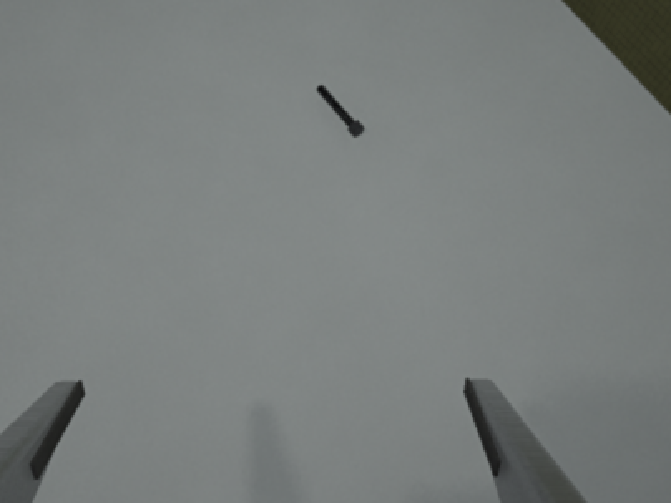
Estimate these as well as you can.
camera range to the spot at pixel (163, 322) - 0.234 m
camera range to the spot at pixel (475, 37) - 0.335 m
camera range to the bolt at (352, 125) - 0.284 m
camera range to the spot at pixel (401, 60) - 0.321 m
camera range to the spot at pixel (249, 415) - 0.218 m
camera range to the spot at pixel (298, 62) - 0.315 m
